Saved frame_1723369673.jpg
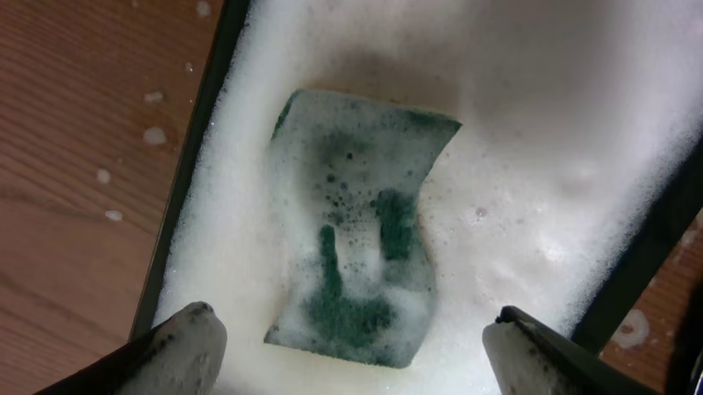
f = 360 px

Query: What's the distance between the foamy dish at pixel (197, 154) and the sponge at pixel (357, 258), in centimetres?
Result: The Euclidean distance from the foamy dish at pixel (197, 154) to the sponge at pixel (357, 258) measures 9.6 centimeters.
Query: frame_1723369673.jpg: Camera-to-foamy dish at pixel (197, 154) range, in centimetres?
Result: The foamy dish at pixel (197, 154) has a depth from the camera of 18.0 centimeters.
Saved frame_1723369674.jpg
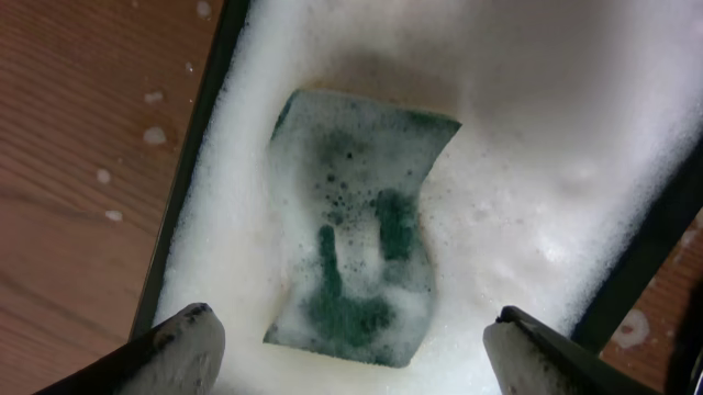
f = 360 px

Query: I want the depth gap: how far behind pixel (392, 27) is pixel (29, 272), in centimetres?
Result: The depth gap between pixel (392, 27) and the farther pixel (29, 272) is 5.4 centimeters.
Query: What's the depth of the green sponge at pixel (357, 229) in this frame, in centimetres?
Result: The camera sees the green sponge at pixel (357, 229) at a depth of 16.0 centimeters.
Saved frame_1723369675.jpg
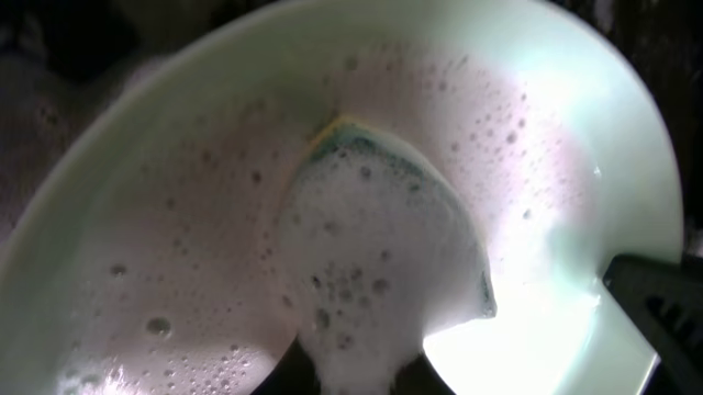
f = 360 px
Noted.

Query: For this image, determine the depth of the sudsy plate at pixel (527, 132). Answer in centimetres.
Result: Along the camera's viewing axis, the sudsy plate at pixel (527, 132) is 10.7 centimeters out.
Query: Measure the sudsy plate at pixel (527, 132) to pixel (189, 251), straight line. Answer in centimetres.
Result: The sudsy plate at pixel (527, 132) and pixel (189, 251) sit about 10.1 centimeters from each other.
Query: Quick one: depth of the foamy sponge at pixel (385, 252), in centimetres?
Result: In camera coordinates, the foamy sponge at pixel (385, 252) has a depth of 8.3 centimeters.
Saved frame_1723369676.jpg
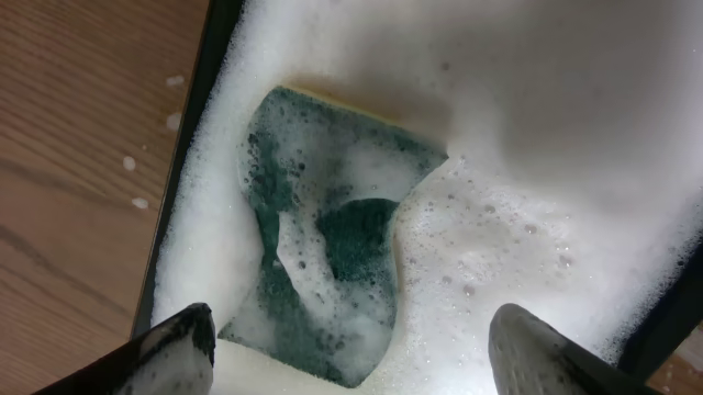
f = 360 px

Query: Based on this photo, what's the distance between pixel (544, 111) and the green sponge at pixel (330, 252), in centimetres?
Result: A straight line from pixel (544, 111) to the green sponge at pixel (330, 252) would be 10.1 centimeters long.
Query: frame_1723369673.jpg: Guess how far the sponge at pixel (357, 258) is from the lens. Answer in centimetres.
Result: The camera sees the sponge at pixel (357, 258) at a depth of 16.5 centimeters.
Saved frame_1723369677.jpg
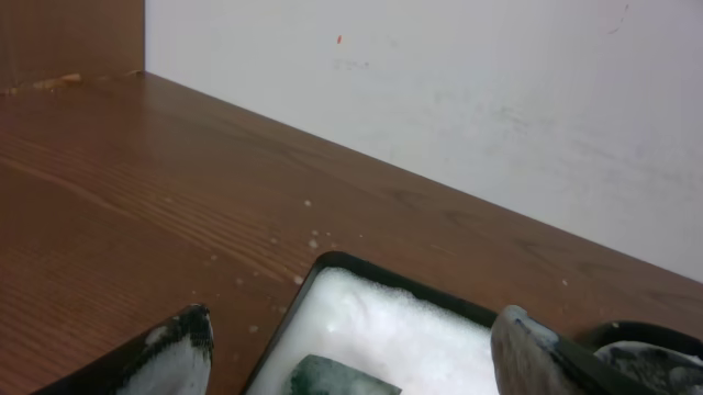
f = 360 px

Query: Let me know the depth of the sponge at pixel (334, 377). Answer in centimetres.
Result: The z-distance from the camera to the sponge at pixel (334, 377) is 22.3 centimeters.
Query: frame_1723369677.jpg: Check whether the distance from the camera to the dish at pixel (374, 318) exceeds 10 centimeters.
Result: yes
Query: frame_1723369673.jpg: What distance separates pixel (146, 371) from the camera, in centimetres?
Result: Pixel (146, 371) sits 6.7 centimeters from the camera.
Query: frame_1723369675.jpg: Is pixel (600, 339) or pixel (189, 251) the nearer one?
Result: When pixel (600, 339) and pixel (189, 251) are compared by distance to the camera, the closer is pixel (189, 251).
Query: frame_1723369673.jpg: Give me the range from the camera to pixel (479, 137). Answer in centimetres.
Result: Seen from the camera, pixel (479, 137) lies at a depth of 16.3 centimeters.
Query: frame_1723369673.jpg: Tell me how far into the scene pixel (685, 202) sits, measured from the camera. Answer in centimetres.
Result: Pixel (685, 202) appears at a camera distance of 16.9 centimeters.
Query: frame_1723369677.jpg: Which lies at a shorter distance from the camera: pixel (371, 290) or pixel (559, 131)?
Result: In the depth comparison of pixel (371, 290) and pixel (559, 131), the closer one is pixel (371, 290).
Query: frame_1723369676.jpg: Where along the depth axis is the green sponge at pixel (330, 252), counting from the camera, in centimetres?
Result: The green sponge at pixel (330, 252) sits 14.0 centimeters from the camera.
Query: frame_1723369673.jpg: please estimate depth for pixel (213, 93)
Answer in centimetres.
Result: The camera sees pixel (213, 93) at a depth of 17.1 centimeters.
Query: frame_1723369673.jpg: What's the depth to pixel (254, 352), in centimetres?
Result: The distance from the camera to pixel (254, 352) comes out to 19.9 centimeters.
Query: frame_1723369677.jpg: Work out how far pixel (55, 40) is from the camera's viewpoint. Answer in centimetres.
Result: The scene depth at pixel (55, 40) is 48.5 centimeters.
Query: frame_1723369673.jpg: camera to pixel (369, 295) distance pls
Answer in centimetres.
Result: Pixel (369, 295) lies at roughly 16.9 centimeters from the camera.
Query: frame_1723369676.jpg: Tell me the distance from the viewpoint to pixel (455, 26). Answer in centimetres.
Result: The camera sees pixel (455, 26) at a depth of 13.6 centimeters.
